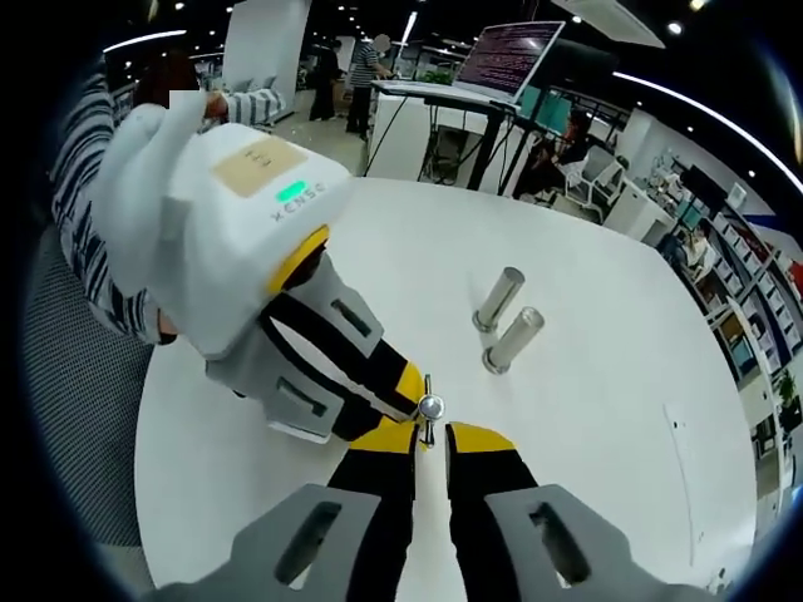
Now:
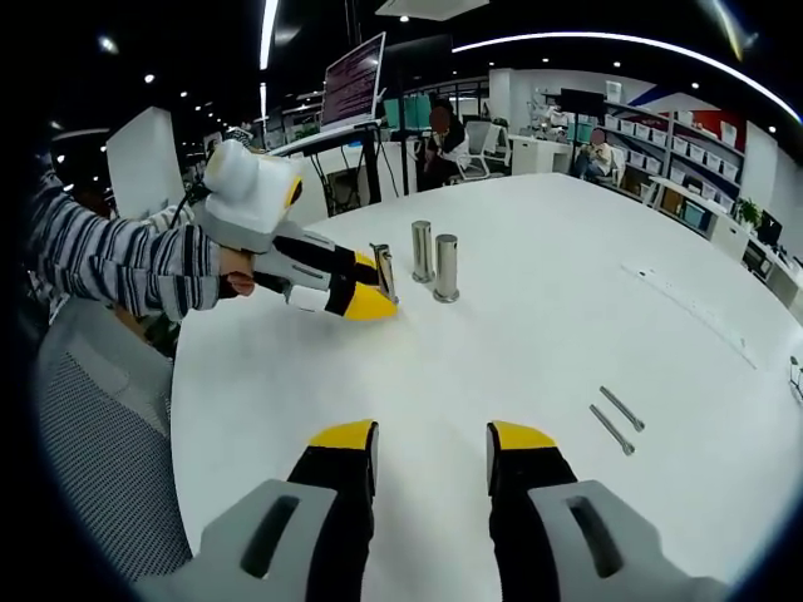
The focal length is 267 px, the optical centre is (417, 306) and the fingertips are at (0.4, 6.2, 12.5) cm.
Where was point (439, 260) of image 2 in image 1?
[513, 334]
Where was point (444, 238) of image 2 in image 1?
[530, 316]
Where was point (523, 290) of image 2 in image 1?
[569, 394]
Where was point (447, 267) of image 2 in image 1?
[514, 343]
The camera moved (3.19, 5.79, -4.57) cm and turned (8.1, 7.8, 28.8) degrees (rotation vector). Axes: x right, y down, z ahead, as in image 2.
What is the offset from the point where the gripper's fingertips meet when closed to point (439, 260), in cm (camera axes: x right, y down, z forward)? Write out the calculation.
In image 1: (513, 334)
Lens distortion: small
Without the rotation = (513, 334) rotated by (-8.1, -7.8, -28.8) degrees = (487, 329)
Disparity in y = 329 - 260 = 69 px
Pixels from centre = 329 - 306 = 23 px
Depth = (focal length · move down - pixels from centre · move ahead) / disparity = (267 · 5.79 - 23 · (-4.57)) / 69 = (1545.93 - (-105.11)) / 69 = 1651.04 / 69 = 23.9 cm
Right of the camera = (x - centre x) · depth / focal length = (439 - 417) · 23.9 / 267 = 2.0 cm
Down from the camera = (y - centre y) · depth / focal length = (260 - 306) · 23.9 / 267 = -4.1 cm
From the fingertips = (right, down, depth) - fingertips = (2.0, -4.1, 23.9) - (0.4, 6.2, 12.5) = (1.6, -10.3, 11.4) cm
Between the fingers? no
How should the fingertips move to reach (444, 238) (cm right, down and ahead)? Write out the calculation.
In image 1: (530, 316)
Lens distortion: small
Without the rotation = (530, 316) rotated by (-8.1, -7.8, -28.8) degrees = (491, 306)
Disparity in y = 306 - 238 = 68 px
Pixels from centre = 306 - 306 = 0 px
Depth = (focal length · move down - pixels from centre · move ahead) / disparity = (267 · 5.79 - 0 · (-4.57)) / 68 = (1545.93 - 0) / 68 = 1545.93 / 68 = 22.7 cm
Right of the camera ≈ 2.4 cm
Down from the camera ≈ -6.0 cm
From the fingertips = (right, down, depth) - fingertips = (2.4, -6.0, 22.7) - (0.4, 6.2, 12.5) = (2.0, -12.2, 10.2) cm
Between the fingers? no
